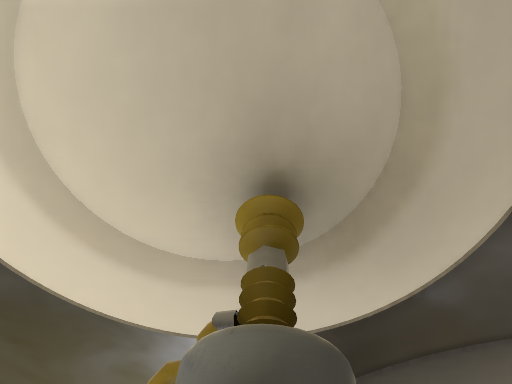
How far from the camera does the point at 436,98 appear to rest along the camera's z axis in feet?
0.34

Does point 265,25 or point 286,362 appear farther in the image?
point 265,25

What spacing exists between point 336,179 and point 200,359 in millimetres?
86

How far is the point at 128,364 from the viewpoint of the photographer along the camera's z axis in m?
0.23

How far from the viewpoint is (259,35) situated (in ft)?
0.34

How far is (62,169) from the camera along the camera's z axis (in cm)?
13.5

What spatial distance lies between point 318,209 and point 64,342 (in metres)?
0.19

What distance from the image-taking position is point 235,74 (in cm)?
11.1

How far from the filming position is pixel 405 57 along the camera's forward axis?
4.09 inches

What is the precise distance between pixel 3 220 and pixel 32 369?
16.3cm

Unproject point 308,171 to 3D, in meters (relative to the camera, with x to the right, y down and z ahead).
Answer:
(0.020, -0.008, 0.131)

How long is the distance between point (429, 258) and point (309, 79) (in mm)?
86

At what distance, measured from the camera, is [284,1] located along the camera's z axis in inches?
3.88

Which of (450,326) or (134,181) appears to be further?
(450,326)

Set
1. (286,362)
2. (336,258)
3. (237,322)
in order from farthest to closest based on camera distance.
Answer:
(336,258) > (237,322) > (286,362)

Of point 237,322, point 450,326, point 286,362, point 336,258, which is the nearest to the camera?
point 286,362

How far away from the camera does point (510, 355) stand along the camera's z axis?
18.7 centimetres

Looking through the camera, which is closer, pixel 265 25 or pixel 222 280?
pixel 265 25

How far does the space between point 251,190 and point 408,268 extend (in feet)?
0.24

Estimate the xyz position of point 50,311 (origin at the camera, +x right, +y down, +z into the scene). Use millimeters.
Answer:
(-120, 70, 200)

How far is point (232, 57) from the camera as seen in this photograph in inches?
4.26

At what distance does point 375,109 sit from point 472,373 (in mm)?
166

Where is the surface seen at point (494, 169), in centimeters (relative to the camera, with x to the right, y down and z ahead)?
(7.9, -0.7, 11.3)
